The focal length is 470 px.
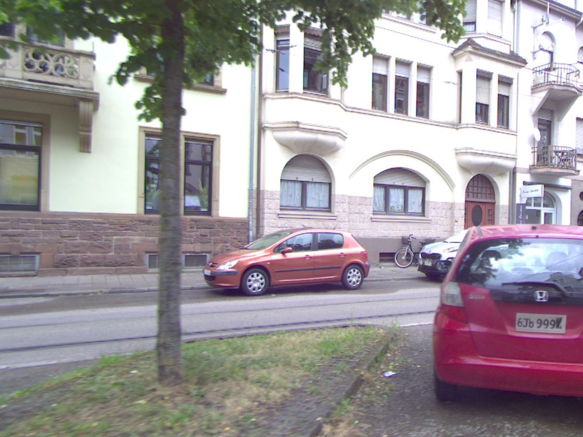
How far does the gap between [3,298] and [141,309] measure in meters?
3.10

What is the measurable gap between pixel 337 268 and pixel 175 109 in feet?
27.9

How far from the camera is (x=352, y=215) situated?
55.0ft

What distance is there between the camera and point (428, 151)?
17.8 meters

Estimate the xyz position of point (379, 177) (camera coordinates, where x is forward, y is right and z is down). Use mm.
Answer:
(17603, 3328, -1499)

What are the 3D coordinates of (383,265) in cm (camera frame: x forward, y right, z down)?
(1627, 322, 157)

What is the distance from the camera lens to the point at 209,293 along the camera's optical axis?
414 inches

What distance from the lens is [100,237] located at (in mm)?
13635

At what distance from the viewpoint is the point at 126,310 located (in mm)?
8490

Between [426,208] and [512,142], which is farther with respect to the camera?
[512,142]

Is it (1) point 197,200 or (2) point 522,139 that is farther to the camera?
(2) point 522,139

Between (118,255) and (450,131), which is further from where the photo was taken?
(450,131)

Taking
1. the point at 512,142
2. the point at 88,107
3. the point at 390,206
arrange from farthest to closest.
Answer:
the point at 512,142, the point at 390,206, the point at 88,107

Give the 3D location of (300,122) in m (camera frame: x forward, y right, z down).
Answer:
(15.14, 0.30, -2.92)

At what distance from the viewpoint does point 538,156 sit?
764 inches

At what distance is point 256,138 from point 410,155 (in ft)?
19.9

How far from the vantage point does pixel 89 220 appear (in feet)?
44.4

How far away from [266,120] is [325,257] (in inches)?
219

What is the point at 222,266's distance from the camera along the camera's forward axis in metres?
10.7

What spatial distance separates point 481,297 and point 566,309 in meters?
0.60

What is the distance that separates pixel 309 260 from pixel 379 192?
23.6ft

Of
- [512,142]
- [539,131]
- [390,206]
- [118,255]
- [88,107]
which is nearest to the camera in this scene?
[88,107]

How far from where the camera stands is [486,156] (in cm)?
1832
